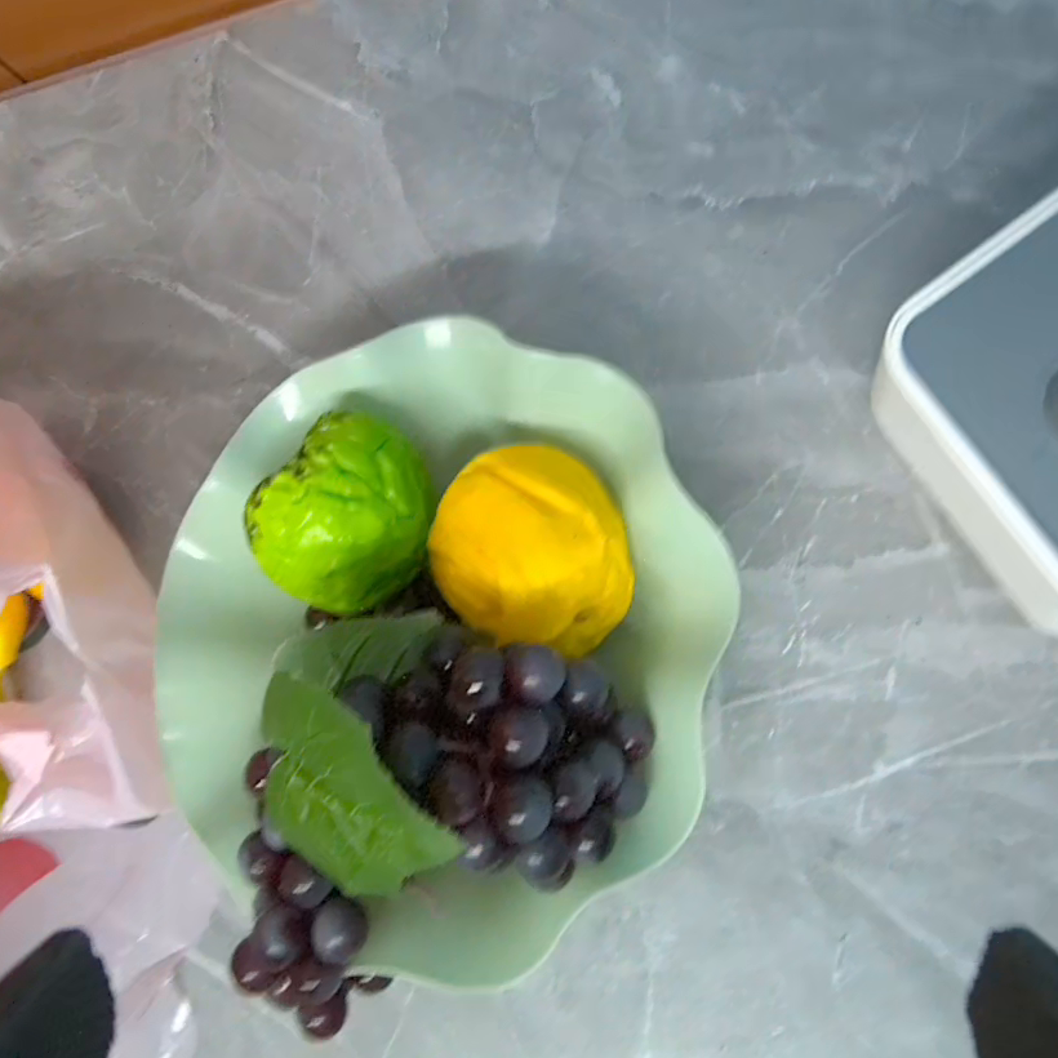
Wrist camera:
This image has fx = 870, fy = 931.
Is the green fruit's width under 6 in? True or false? true
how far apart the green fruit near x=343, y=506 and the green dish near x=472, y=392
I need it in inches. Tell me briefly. Roughly 2.8 in in a straight line.
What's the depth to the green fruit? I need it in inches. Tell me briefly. About 12.5 in.
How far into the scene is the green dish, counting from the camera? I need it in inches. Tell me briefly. That's 13.9 in.
